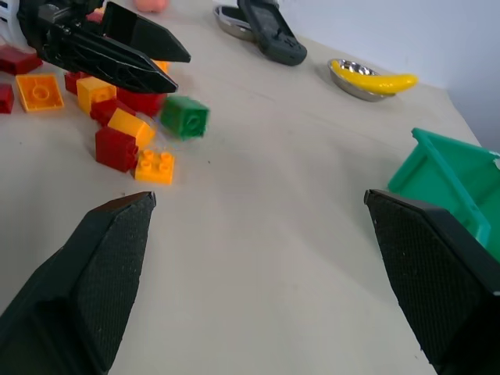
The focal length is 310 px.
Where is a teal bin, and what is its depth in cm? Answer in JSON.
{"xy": [450, 173], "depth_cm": 29.0}
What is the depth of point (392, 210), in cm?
8.7
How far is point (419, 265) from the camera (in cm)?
7.3
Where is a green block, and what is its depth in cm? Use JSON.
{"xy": [184, 116], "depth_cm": 31.2}
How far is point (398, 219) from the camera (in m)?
0.083
